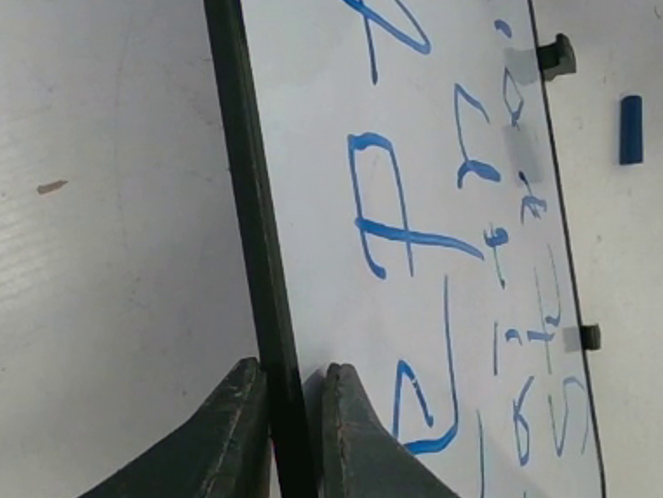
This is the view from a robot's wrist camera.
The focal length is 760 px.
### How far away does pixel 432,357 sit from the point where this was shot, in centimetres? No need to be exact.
Roughly 20 centimeters.

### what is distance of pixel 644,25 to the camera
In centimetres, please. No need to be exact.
It's roughly 47 centimeters from the lens.

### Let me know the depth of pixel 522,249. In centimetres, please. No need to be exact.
Pixel 522,249 sits about 32 centimeters away.

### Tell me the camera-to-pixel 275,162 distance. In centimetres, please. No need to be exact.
I'd say 14 centimeters.

